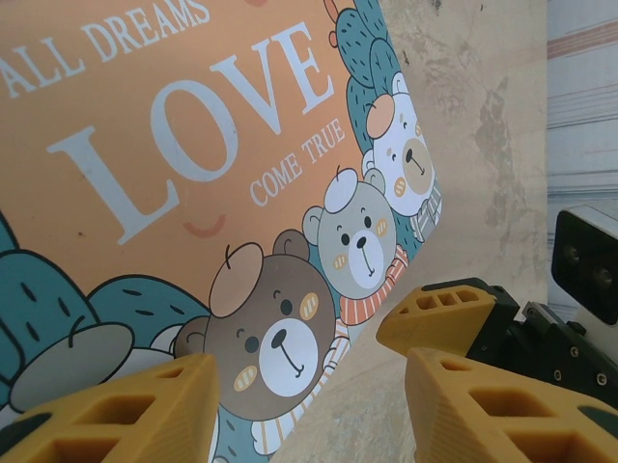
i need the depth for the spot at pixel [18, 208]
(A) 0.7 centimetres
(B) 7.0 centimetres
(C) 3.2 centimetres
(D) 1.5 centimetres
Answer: (B)
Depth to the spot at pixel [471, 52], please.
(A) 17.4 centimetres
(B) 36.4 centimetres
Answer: (B)
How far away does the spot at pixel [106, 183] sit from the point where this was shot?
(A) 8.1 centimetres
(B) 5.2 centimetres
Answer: (A)
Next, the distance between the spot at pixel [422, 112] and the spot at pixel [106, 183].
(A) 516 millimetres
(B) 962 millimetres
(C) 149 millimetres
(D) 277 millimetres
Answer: (D)
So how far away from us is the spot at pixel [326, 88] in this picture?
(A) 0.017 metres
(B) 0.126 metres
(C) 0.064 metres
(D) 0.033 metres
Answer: (B)
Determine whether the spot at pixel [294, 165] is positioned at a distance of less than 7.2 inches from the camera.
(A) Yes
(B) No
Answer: (A)
